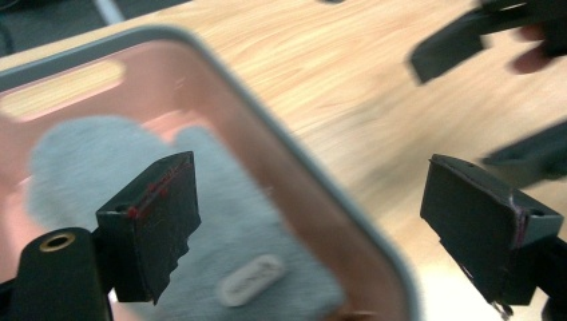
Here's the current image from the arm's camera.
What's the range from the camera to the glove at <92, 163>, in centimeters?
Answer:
about 19.3 centimeters
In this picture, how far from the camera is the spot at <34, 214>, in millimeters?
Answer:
about 196 millimeters
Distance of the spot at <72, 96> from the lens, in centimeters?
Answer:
about 29.4 centimeters
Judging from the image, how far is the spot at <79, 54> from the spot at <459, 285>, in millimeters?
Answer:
about 326 millimeters
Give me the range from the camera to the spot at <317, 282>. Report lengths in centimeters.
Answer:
about 15.7 centimeters
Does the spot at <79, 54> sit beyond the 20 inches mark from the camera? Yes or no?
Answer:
no
